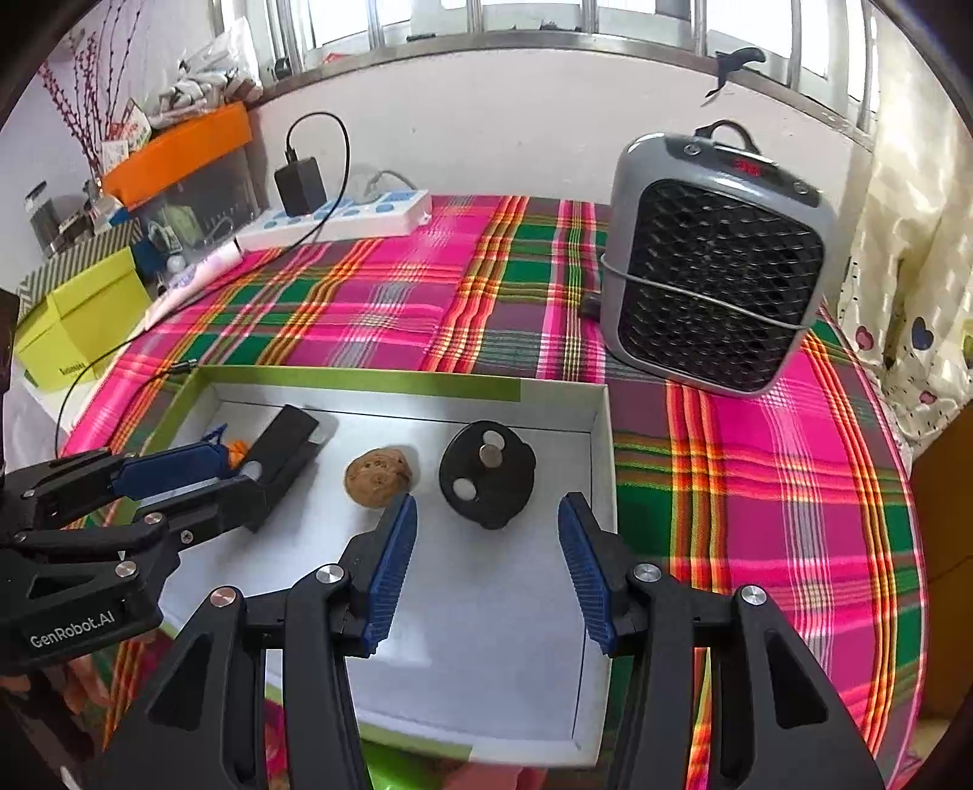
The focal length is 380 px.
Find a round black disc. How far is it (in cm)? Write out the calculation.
Location: (487, 474)
Endpoints: (446, 450), (530, 496)
Size in the image = sqrt((530 - 446)**2 + (496 - 450)**2) = 96 px
True size ~ 4.0 cm
Depth = focal length * true size / size in the image = 380 * 4.0 / 96 = 15.8 cm
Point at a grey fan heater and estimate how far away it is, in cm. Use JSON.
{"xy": [718, 280], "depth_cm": 13.8}
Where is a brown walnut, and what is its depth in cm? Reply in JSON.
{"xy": [379, 476], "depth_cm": 14.8}
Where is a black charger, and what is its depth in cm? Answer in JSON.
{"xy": [301, 188], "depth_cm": 33.2}
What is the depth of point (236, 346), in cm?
25.1
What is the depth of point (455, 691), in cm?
11.1
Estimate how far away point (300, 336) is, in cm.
24.9
